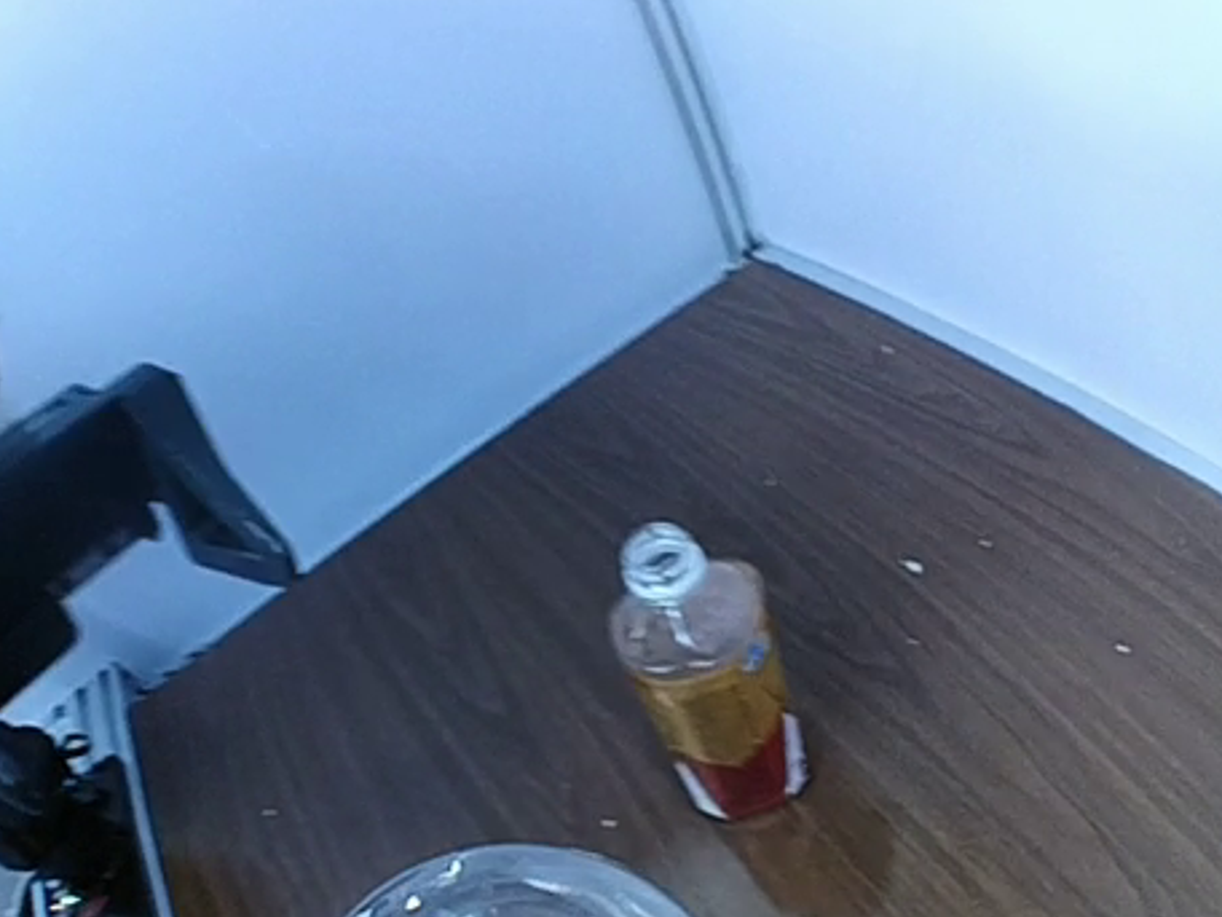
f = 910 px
Q: Held up at the same distance, which would hide a smaller area of the wall behind it, the small cap at (660, 556) or the bottle at (690, 626)?
A: The small cap
Q: A case fits the bottle at (690, 626) snugly. Would there be room to spare if the small cap at (660, 556) were put in it instead?
A: Yes
